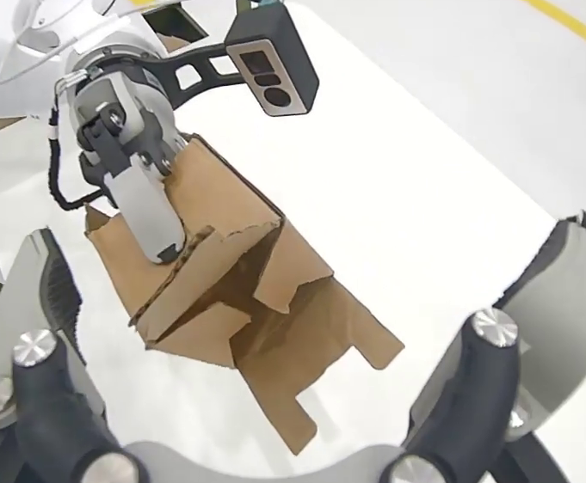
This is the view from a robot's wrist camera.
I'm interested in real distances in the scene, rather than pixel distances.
Prompt: how far between the spot at (x=502, y=70) and the spot at (x=319, y=308)
Response: about 1737 mm

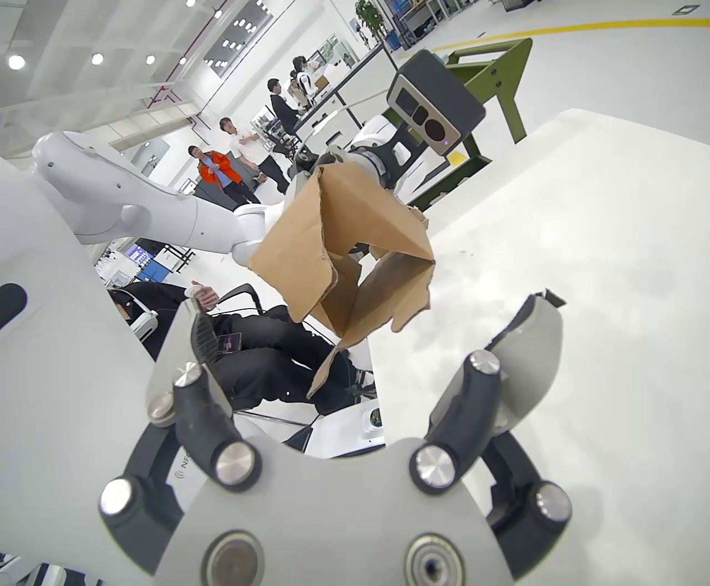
Prompt: how far between the spot at (x=446, y=212) and the spot at (x=289, y=409)
Response: about 1306 mm

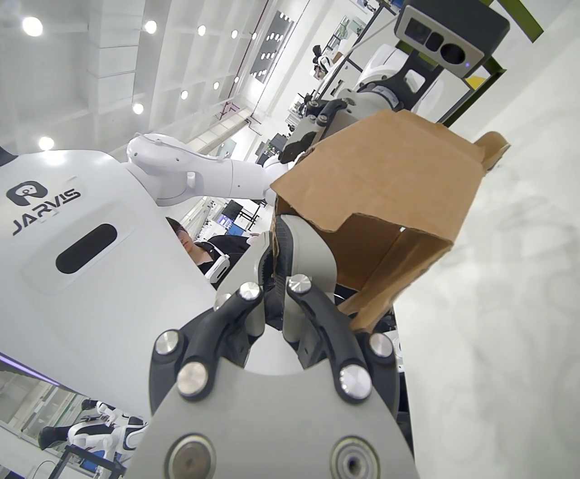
Prompt: how far between the spot at (x=400, y=108) and the spot at (x=139, y=347)
Response: about 400 mm

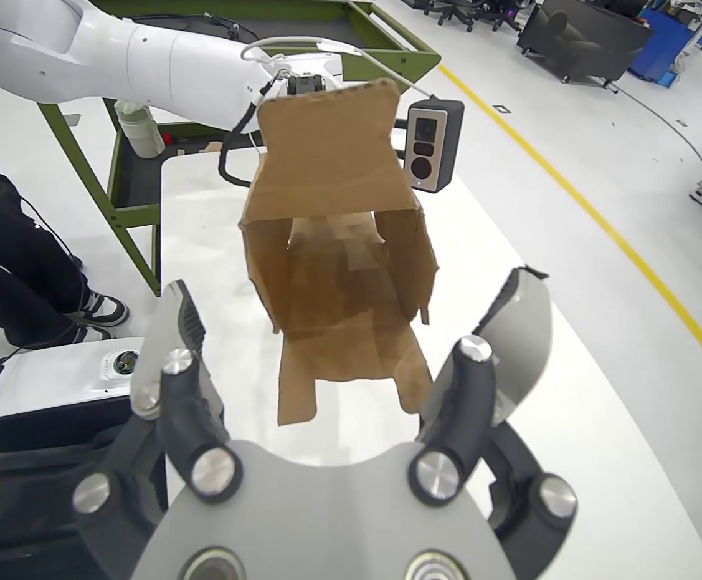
Prompt: how far between the spot at (x=620, y=163) and the spot at (x=379, y=393)
Response: about 2967 mm

